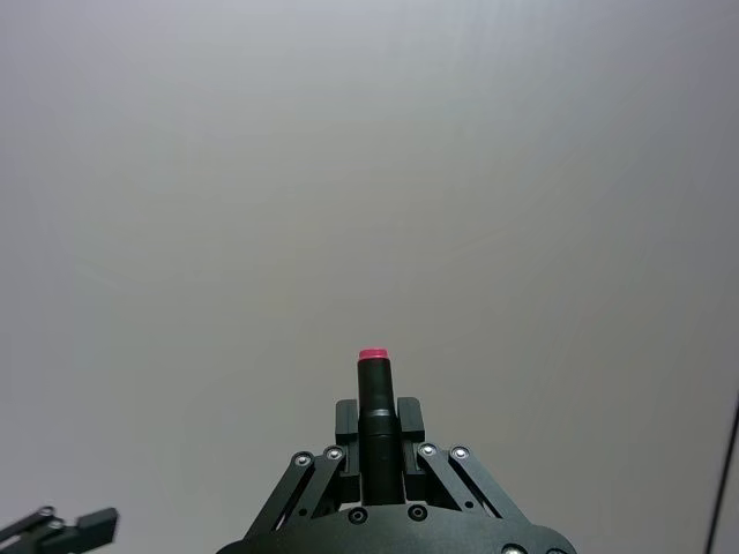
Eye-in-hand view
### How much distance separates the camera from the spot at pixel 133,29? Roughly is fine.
roughly 39 cm

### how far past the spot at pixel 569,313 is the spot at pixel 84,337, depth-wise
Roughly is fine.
roughly 7 cm

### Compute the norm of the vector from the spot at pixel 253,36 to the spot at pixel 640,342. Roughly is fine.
roughly 40 cm

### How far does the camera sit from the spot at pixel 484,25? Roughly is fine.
roughly 36 cm

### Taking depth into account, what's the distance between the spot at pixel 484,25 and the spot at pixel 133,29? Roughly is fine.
roughly 30 cm

